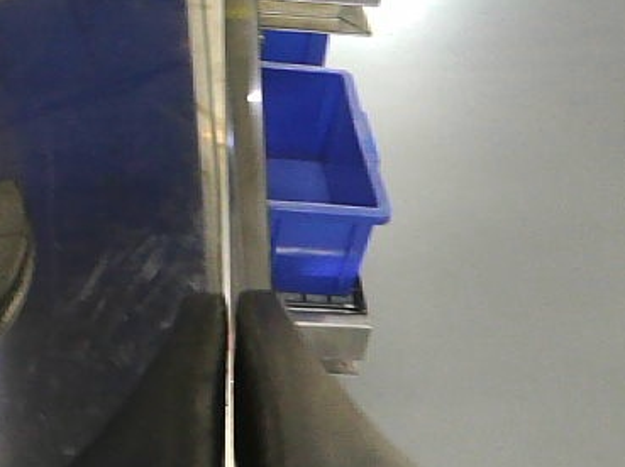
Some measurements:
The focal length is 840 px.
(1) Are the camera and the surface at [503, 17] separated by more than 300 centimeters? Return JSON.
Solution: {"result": false}
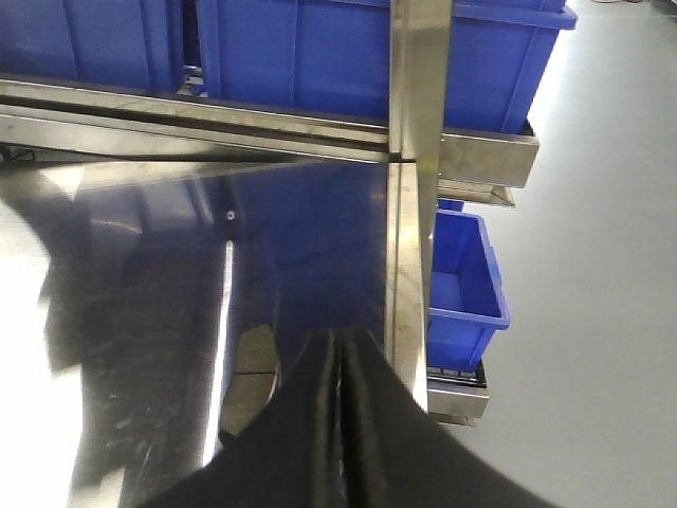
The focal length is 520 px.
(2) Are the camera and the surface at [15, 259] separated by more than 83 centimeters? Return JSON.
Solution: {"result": false}
